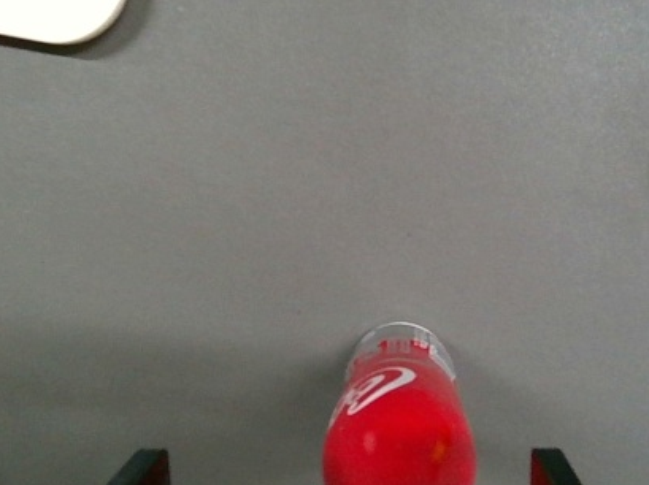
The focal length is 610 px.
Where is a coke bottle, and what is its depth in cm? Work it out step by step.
Pixel: (397, 460)
Edge pixels: (322, 477), (475, 477)
Size in the image = 475 - 322 = 153 px
Actual size ≈ 4.7 cm
Distance = focal length · actual size / size in the image = 610 · 4.7 / 153 = 18.7 cm
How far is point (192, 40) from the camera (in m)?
0.295
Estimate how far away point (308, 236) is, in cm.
30.3
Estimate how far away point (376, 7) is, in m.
0.291
